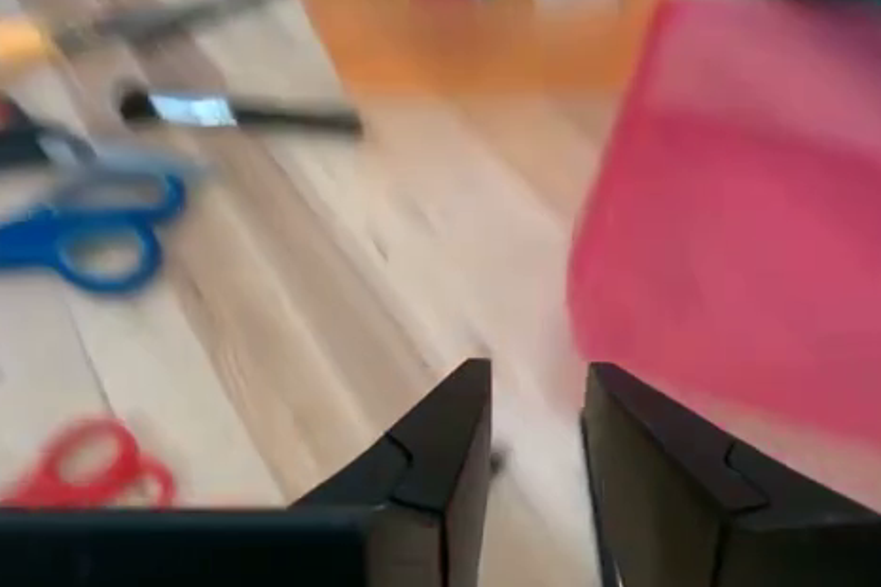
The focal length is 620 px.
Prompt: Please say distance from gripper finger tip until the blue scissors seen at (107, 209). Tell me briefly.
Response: About 287 millimetres straight-line.

